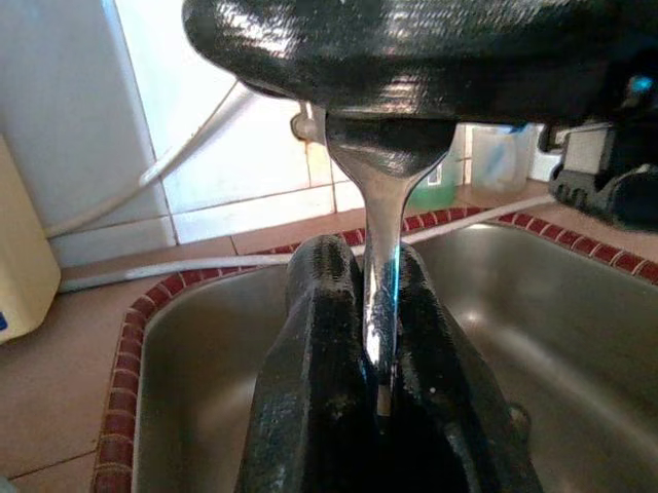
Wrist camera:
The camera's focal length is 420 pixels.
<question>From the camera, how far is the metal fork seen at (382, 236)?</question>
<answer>About 7.6cm</answer>
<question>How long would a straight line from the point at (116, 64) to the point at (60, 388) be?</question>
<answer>About 29.1cm</answer>
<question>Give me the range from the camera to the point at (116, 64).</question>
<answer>About 38.8cm</answer>
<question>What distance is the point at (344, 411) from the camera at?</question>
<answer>About 5.5cm</answer>
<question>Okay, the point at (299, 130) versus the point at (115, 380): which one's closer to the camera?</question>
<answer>The point at (115, 380)</answer>
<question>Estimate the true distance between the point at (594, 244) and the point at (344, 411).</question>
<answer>About 41.7cm</answer>
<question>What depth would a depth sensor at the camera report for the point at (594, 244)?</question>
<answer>About 39.1cm</answer>
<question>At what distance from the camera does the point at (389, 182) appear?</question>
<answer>About 7.8cm</answer>
